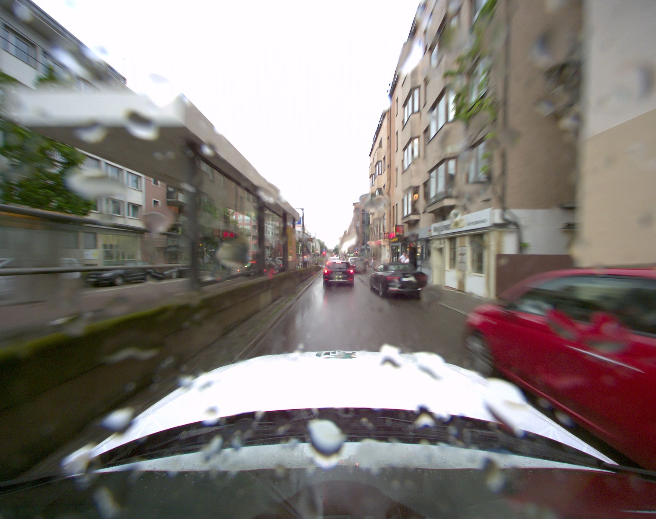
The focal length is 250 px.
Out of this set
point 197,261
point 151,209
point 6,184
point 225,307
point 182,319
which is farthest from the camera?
point 151,209

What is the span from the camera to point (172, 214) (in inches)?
1184

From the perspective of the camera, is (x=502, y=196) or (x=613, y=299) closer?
(x=613, y=299)

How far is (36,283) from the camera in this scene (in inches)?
73.6

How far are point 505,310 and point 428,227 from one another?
1272 cm

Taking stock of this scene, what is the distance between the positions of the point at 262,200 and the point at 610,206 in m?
8.03

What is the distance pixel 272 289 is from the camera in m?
8.09

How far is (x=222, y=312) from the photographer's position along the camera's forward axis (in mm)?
4533

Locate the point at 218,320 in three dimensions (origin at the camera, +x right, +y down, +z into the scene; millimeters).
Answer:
(-2027, 1096, 4350)

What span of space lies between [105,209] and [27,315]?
2668 centimetres

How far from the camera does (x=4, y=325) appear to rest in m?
2.11

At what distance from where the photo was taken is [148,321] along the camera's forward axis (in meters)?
2.61

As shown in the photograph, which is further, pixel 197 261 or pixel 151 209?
pixel 151 209

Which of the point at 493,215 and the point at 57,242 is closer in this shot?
the point at 57,242

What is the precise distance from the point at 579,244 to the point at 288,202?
9.16 meters

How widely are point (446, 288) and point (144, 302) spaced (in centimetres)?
1180

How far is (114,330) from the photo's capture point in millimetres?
2194

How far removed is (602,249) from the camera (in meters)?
5.13

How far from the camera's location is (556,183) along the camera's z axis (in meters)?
8.55

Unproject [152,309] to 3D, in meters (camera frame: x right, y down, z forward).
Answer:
(-2.02, 0.56, 2.74)

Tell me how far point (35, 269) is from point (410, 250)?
18326 millimetres

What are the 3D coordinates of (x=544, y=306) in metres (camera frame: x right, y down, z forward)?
(2.25, 0.50, 2.60)

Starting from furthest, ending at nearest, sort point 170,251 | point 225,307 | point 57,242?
1. point 170,251
2. point 225,307
3. point 57,242
